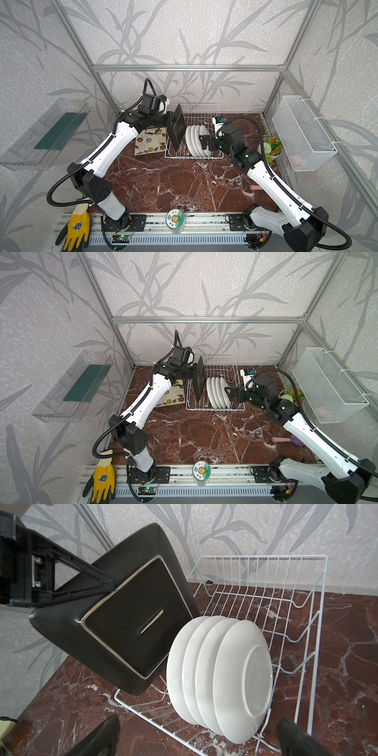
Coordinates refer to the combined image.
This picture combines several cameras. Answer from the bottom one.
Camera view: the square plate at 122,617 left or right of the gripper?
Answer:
left
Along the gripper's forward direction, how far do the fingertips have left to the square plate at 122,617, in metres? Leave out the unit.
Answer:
0.147
